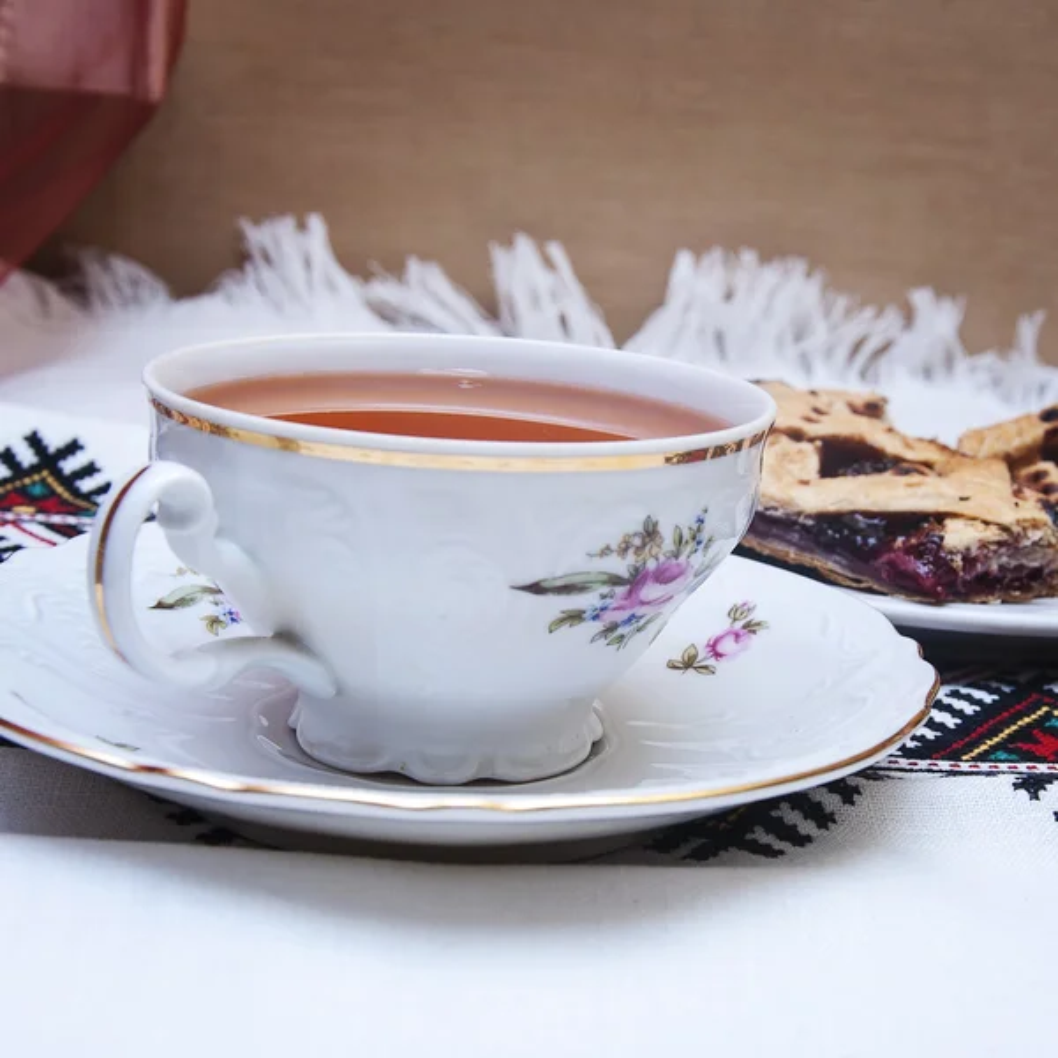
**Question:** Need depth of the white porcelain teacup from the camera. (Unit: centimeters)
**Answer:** The depth at the white porcelain teacup is 34.1 centimeters.

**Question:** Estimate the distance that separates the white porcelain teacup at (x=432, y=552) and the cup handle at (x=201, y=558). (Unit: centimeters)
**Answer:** As the crow flies, the white porcelain teacup at (x=432, y=552) to the cup handle at (x=201, y=558) is 3.7 centimeters.

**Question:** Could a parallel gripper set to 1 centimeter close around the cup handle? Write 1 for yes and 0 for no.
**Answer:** 0

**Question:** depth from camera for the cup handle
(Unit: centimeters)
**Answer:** The cup handle is at a depth of 35.0 centimeters.

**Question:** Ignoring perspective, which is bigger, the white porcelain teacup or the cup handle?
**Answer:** Going by longest dimension, the larger of the white porcelain teacup and the cup handle is the white porcelain teacup.

